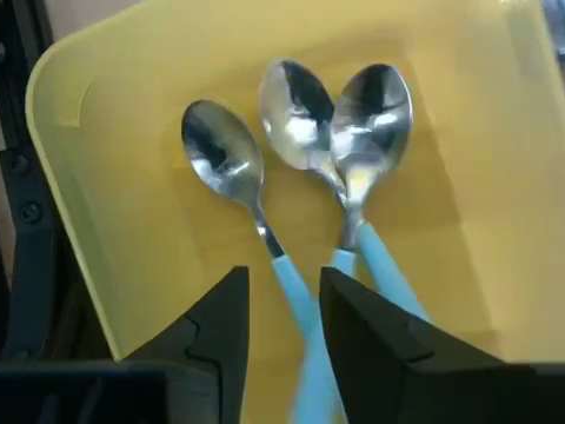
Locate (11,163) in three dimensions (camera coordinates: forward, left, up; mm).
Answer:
(140, 107, 19)

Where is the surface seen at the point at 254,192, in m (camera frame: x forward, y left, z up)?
(0.150, 0.011, 0.008)

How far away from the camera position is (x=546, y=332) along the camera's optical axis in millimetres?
157

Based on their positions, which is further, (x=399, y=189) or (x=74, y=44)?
(x=399, y=189)

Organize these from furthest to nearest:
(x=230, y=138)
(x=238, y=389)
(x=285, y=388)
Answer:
(x=285, y=388) → (x=230, y=138) → (x=238, y=389)

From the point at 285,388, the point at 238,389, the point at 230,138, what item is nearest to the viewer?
the point at 238,389

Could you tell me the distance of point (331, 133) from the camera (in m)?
0.14

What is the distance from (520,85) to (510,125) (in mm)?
15

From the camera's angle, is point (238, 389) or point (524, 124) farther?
point (524, 124)

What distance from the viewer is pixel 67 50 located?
0.323ft

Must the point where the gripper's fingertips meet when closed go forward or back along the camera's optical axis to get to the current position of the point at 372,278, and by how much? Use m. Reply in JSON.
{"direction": "forward", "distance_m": 0.043}

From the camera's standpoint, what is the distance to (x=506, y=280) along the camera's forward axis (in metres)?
0.16

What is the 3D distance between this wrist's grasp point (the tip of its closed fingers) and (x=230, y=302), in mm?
33

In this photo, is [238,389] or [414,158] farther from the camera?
[414,158]

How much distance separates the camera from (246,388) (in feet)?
0.56

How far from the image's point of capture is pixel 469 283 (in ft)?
0.52

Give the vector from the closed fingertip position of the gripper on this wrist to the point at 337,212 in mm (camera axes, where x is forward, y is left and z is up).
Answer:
(49, -21, 20)

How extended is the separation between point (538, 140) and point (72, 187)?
0.17 meters

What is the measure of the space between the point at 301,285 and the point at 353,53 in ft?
0.31

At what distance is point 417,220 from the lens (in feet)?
0.51

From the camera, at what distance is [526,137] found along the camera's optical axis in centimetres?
15.0

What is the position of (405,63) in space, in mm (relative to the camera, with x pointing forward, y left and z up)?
(151, -47, 57)

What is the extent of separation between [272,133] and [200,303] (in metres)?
0.08

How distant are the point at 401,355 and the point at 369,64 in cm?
12.1

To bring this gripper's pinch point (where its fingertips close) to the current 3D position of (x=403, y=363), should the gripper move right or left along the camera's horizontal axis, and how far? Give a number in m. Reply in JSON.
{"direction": "right", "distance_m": 0.018}

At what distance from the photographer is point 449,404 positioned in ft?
0.17
